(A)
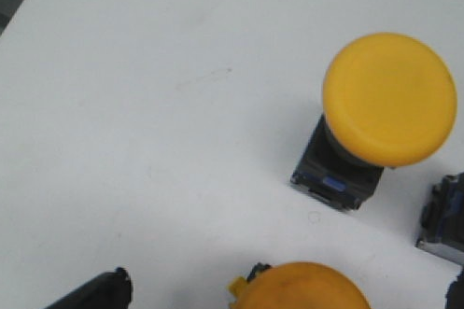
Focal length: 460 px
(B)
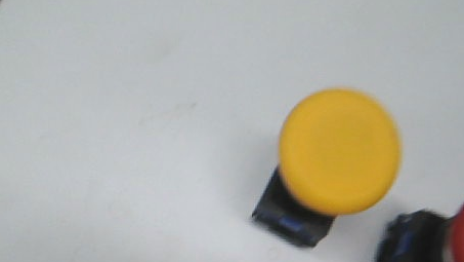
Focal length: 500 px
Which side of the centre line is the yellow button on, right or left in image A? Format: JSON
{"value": "right"}

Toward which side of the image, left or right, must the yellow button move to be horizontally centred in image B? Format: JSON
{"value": "left"}

